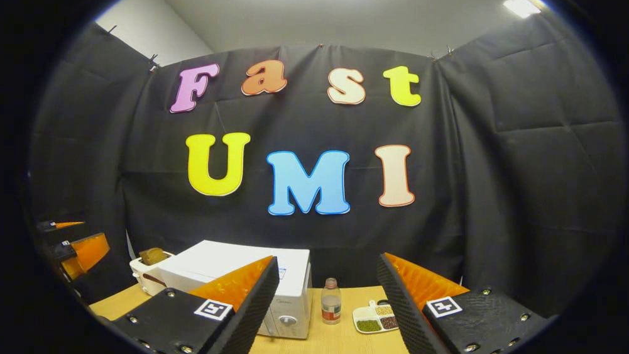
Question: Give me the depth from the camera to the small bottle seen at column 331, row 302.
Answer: Maybe 0.464m.

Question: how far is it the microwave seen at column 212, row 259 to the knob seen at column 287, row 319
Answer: 0.291m

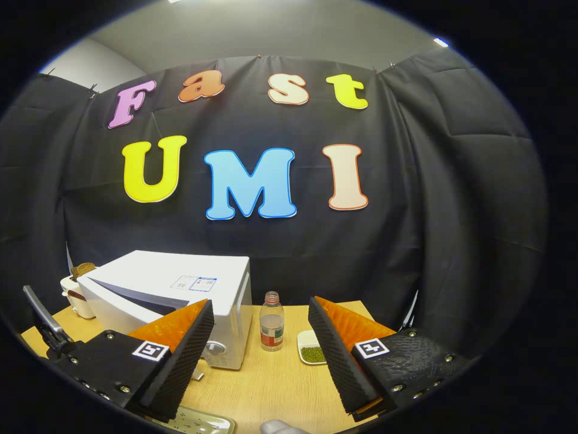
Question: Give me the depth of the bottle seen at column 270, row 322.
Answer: Maybe 0.374m.

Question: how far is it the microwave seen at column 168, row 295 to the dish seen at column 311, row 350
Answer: 0.378m

